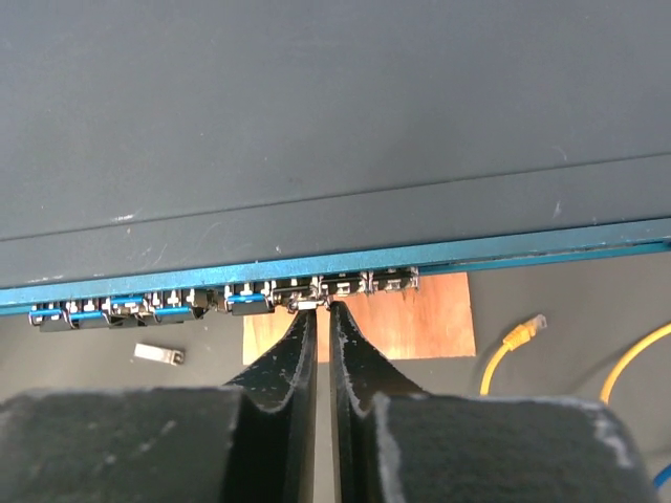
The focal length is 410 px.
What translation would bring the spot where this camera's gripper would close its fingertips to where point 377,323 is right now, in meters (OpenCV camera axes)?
(0.044, 0.044, 0.240)

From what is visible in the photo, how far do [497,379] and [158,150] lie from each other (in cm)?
34.1

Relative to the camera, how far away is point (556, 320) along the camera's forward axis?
0.365 meters

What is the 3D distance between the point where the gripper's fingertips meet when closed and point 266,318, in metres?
0.275

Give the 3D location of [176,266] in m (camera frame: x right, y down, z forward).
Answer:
(-0.045, 0.003, 0.117)

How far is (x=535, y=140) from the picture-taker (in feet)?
0.350

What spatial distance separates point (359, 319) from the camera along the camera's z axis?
39.3 cm

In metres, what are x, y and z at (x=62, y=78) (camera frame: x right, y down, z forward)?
(-0.093, -0.060, 0.138)

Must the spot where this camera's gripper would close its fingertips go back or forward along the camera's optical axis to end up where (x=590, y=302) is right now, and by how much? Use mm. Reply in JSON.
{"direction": "forward", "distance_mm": 213}

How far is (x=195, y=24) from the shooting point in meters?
0.132

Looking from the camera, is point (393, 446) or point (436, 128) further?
point (436, 128)

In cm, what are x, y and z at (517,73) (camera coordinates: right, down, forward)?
(5.0, -4.9, 11.1)

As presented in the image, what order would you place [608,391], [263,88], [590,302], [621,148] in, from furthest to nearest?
1. [590,302]
2. [608,391]
3. [263,88]
4. [621,148]

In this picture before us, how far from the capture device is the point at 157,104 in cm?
12.9

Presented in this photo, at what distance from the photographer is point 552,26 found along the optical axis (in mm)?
112

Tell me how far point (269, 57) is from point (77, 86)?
6.7cm

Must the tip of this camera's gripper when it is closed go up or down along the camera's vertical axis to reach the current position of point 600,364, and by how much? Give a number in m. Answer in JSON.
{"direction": "down", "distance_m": 0.074}

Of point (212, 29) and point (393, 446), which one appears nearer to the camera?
point (393, 446)

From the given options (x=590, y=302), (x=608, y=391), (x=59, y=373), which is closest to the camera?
(x=608, y=391)

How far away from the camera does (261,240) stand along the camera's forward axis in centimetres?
11.4

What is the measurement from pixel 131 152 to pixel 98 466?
117mm

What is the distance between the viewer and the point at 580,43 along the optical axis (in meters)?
0.110

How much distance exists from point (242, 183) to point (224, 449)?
0.096 m

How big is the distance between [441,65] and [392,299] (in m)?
0.293

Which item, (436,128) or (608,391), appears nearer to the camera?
(436,128)

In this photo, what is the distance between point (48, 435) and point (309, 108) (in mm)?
106

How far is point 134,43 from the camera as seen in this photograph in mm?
135
